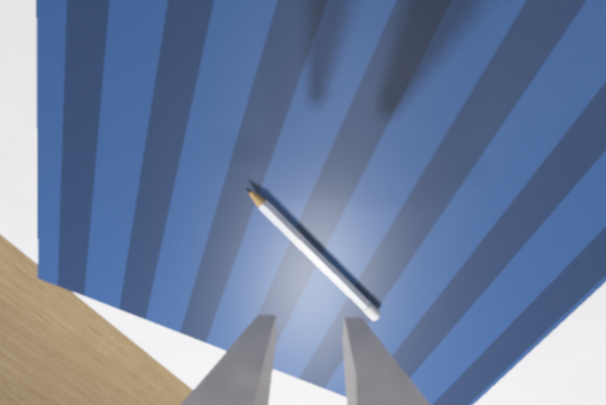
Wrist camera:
Figure out whether the surface at (433, 382) lies left or right of the hand. Right
How far laterally do the gripper fingers have to travel to be aligned with the pencil? 0.2 cm right
lateral delta fingertips to the surface at (600, 45) 12.1 cm right
Sideways move to line up with the surface at (317, 363), please. 0.3 cm right
Range to the pencil? About 18.3 cm
Vertically, in the tool's frame, how far is it from the tool tip's line to the surface at (433, 382)? 11.9 cm down
How much further along its pointing direction must the tool tip go to reach the level of the surface at (600, 45)? About 4.7 cm
